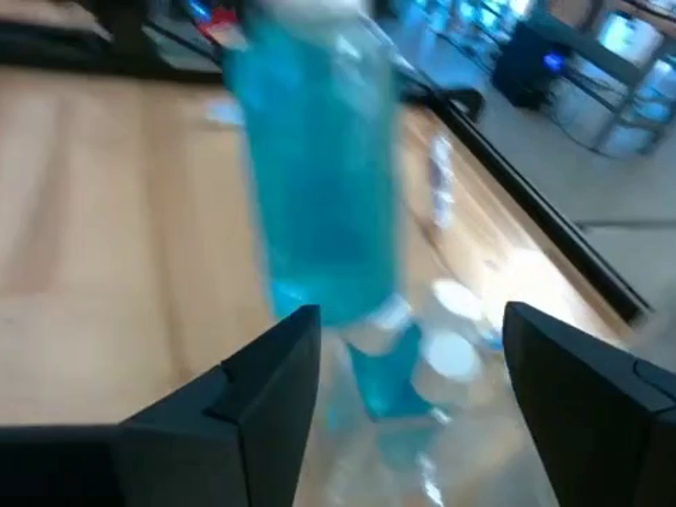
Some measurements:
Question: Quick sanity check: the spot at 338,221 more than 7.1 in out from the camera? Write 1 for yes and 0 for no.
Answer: 0

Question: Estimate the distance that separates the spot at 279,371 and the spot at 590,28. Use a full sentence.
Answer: A string stretched from the spot at 279,371 to the spot at 590,28 would measure 155.2 in.

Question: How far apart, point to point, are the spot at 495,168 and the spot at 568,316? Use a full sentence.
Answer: The spot at 495,168 and the spot at 568,316 sit about 8.2 in from each other.

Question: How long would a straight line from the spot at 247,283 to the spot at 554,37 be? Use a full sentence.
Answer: The spot at 247,283 and the spot at 554,37 sit about 130.3 in from each other.

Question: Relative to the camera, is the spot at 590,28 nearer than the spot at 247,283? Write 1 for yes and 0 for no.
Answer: 0

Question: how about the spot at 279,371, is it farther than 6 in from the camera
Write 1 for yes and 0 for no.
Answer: 0

